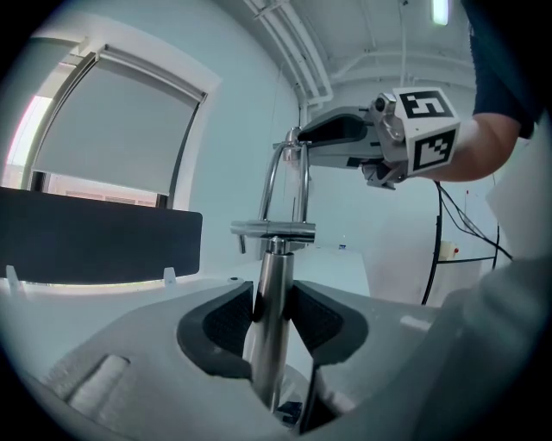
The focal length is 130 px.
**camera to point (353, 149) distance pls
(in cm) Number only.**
12.7

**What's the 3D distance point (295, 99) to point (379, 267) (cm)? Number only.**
228.3

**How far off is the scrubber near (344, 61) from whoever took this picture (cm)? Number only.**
not visible

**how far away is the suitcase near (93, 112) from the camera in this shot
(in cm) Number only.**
can't see any suitcase

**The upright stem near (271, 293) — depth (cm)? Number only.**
9.5

